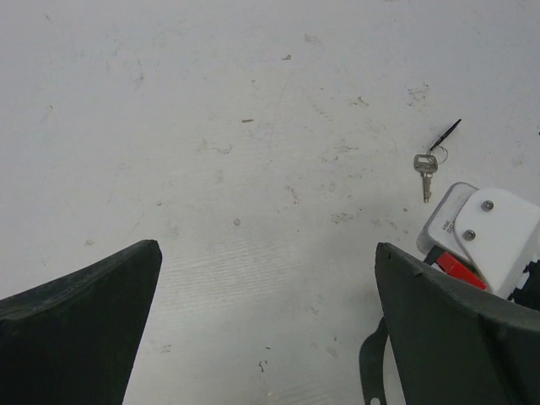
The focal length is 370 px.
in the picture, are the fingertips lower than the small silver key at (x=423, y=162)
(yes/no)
Yes.
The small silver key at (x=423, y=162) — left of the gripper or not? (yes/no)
No.
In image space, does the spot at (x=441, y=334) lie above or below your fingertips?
Below.
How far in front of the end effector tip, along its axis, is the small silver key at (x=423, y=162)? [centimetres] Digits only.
20
